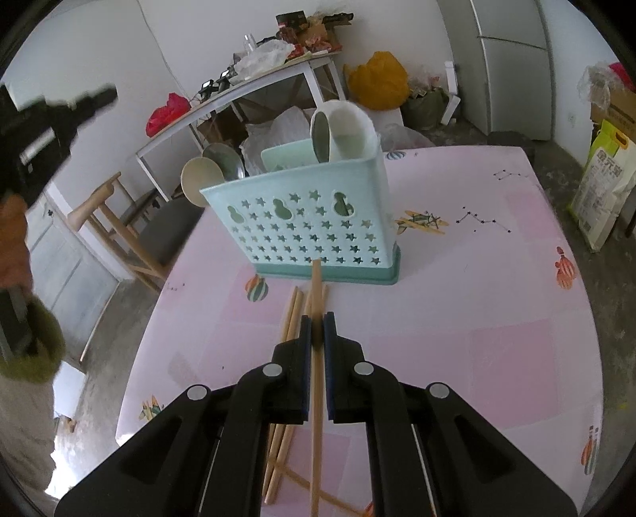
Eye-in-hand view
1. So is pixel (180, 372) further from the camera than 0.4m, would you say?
nope
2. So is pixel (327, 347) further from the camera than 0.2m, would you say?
nope
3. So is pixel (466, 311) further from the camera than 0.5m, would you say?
nope
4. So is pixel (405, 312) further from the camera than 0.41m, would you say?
nope
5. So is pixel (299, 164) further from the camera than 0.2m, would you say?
yep
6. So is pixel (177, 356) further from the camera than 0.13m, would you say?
yep
